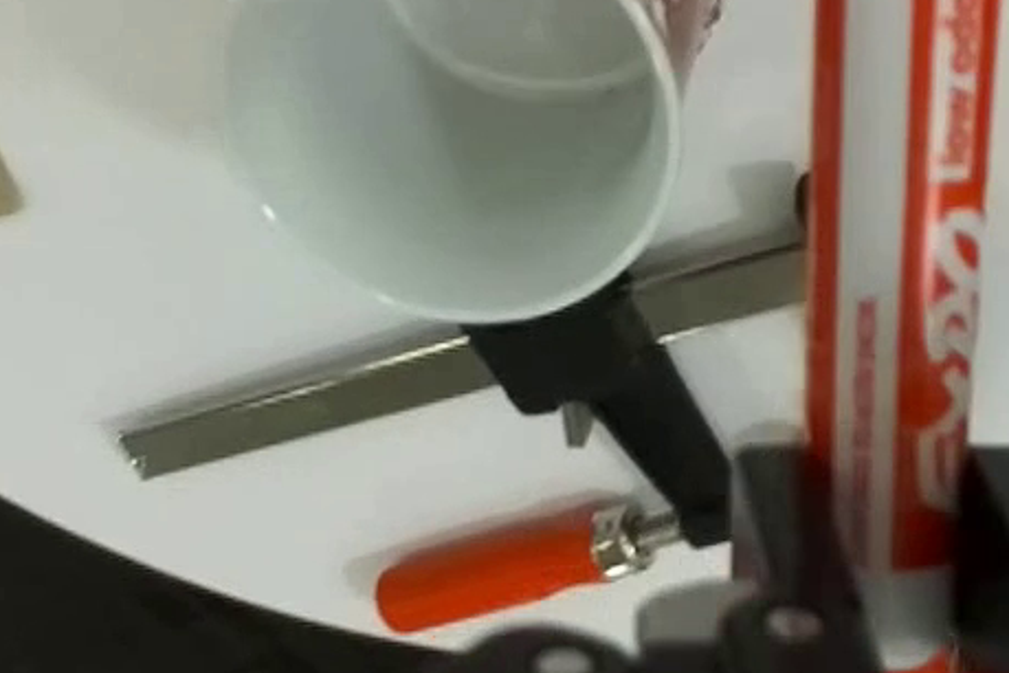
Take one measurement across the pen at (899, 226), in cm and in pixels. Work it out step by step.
Actual span ≈ 1.7 cm
Opposite edges: (810, 220), (984, 233)
Span in the image = √((984 − 810)² + (233 − 220)²) = 174 px
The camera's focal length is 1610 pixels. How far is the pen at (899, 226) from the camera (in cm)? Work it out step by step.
Distance = focal length × actual span ÷ span in the image = 1610 × 1.7 ÷ 174 = 15.7 cm
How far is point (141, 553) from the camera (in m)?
0.54
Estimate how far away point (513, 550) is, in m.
0.49
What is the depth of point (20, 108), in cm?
43.7
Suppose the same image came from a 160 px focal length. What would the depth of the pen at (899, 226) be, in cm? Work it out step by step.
Distance = focal length × actual span ÷ span in the image = 160 × 1.7 ÷ 174 = 1.6 cm
